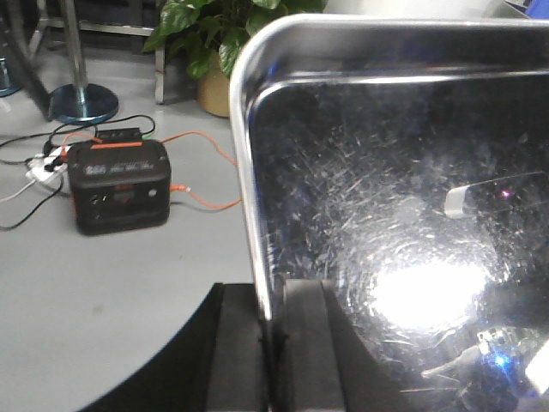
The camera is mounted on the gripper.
Please estimate how far point (486, 268) lies from the silver tray at pixel (403, 172). (Unit: mm) No need to be exact. Just the number.
58
Find the distance between the silver tray at pixel (403, 172) and the camera. (Unit: mm) No need to be exact. Just the number.
168
Distance between point (99, 346) and point (136, 293) please
(Unit: mm) No need to be exact. Just the number.
183
Tell me if point (161, 182) is farther away than point (249, 148).
yes
